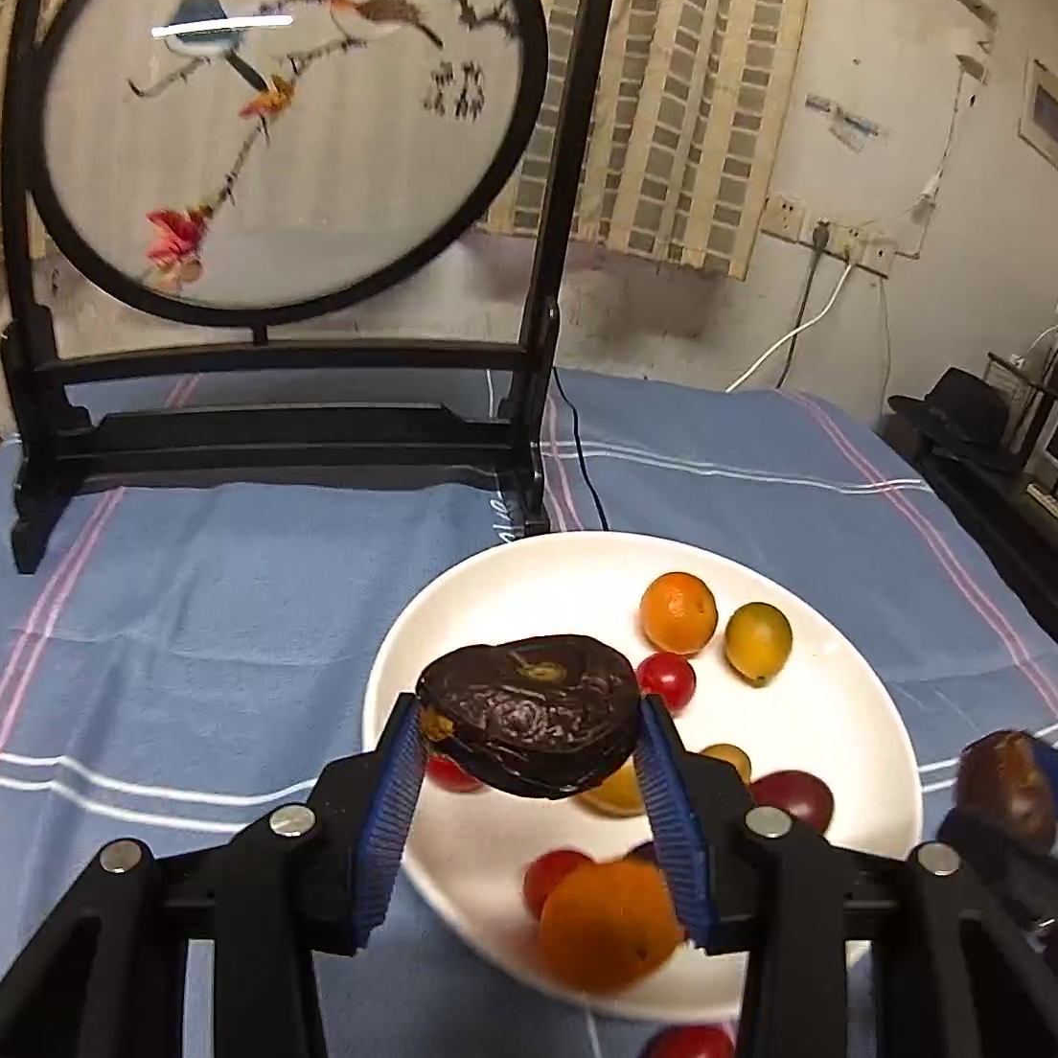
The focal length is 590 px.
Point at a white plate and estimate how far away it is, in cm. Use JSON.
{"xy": [826, 719], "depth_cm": 27.7}
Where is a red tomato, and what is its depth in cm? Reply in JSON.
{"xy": [667, 676], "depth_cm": 26.0}
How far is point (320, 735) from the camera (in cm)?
23.8
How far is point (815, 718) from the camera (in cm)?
28.0
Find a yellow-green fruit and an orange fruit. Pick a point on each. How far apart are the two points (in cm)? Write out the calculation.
Yellow-green fruit: pixel (757, 641), depth: about 28.6 cm
Orange fruit: pixel (678, 610), depth: about 29.0 cm
Gap across the image: about 4.5 cm
Depth gap = 29.0 - 28.6 = 0.4 cm
Total distance = sqrt(gap across the image^2 + depth gap^2) = sqrt(4.5^2 + 0.4^2) = 4.5 cm
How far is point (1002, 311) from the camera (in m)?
1.029
